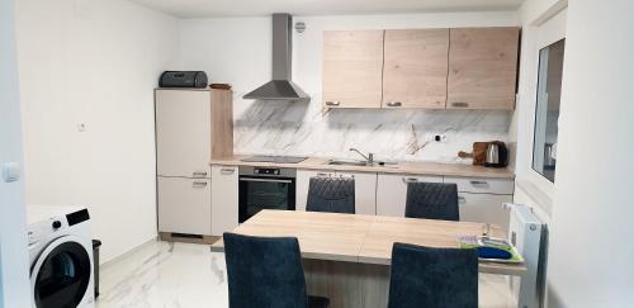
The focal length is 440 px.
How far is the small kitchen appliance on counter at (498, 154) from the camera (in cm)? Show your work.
Opposite edges: (496, 140), (496, 167)
Physical size: about 25.4 cm
Size in the image = 167 - 140 = 27 px
Depth = focal length * physical size / size in the image = 440 * 25.4 / 27 = 413.9 cm
